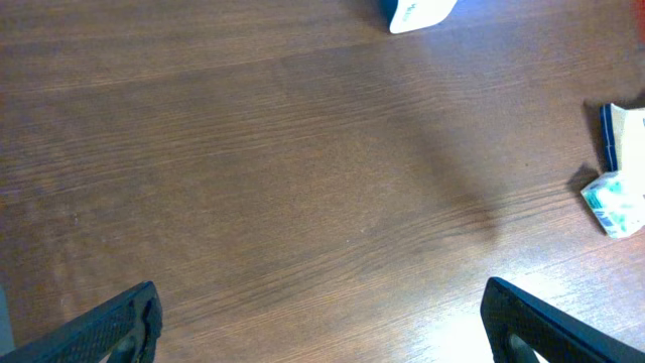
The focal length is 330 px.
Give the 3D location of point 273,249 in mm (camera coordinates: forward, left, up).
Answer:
(364, 56, -74)

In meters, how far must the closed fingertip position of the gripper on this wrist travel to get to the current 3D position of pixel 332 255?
0.28

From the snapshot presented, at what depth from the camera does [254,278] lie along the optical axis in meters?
0.35

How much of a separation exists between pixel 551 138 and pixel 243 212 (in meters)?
0.43

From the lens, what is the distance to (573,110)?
47.3 cm

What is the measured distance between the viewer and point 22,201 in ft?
1.06

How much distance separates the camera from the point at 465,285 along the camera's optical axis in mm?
400

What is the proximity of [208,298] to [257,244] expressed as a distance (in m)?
0.07

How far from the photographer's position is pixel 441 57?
44.3 centimetres

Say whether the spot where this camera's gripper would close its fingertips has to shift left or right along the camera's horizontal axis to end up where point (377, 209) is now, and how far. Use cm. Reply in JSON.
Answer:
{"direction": "right", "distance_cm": 6.5}

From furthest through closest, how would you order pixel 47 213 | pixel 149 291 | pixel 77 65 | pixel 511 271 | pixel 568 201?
pixel 568 201, pixel 511 271, pixel 77 65, pixel 47 213, pixel 149 291

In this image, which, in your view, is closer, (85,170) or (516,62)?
(85,170)

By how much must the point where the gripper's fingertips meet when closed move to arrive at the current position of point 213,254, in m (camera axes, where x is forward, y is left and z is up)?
(0.256, 0.118, -0.044)

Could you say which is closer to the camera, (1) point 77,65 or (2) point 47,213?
(2) point 47,213

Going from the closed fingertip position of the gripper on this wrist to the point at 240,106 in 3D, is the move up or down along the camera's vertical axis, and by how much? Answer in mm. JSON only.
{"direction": "up", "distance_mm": 122}

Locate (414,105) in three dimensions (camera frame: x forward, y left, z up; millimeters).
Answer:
(424, -118, 100)

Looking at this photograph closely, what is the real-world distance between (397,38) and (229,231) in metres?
0.33

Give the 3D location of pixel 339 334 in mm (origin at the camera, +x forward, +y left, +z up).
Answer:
(363, -17, -169)

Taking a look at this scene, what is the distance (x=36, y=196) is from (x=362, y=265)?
349 millimetres

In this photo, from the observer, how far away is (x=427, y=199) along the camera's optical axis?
40.8 centimetres

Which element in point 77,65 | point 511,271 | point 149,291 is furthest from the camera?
point 511,271

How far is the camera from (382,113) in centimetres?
41.4

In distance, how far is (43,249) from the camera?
0.32m

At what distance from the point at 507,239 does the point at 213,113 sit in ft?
1.30

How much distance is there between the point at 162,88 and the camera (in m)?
0.37

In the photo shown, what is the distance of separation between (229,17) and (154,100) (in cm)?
13.5

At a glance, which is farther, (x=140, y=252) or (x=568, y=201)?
(x=568, y=201)
